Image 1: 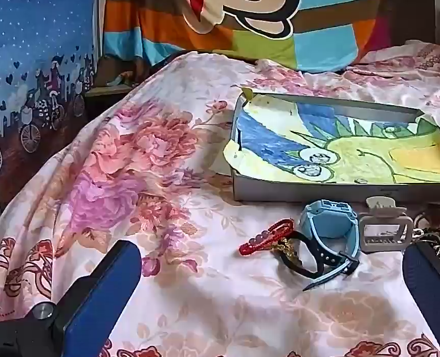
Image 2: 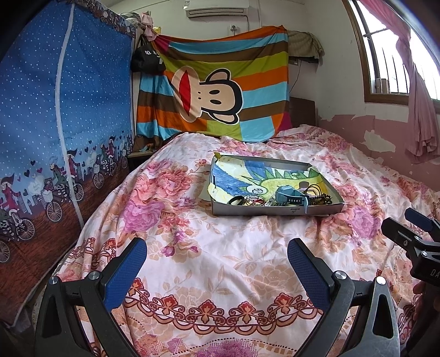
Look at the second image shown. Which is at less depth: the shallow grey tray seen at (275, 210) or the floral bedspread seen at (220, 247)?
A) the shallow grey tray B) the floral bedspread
B
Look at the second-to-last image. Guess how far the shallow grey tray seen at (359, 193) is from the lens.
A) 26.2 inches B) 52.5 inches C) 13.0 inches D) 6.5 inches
C
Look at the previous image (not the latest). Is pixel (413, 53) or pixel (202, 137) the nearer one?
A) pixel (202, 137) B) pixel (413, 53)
A
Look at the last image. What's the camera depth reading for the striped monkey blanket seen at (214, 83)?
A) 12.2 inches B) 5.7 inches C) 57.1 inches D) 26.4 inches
C
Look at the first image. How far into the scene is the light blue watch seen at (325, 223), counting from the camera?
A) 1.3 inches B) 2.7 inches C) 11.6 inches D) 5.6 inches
C
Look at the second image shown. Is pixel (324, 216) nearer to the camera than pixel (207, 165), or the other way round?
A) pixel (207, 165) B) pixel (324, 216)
B
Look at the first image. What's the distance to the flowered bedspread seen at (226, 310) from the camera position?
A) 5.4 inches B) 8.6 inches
B
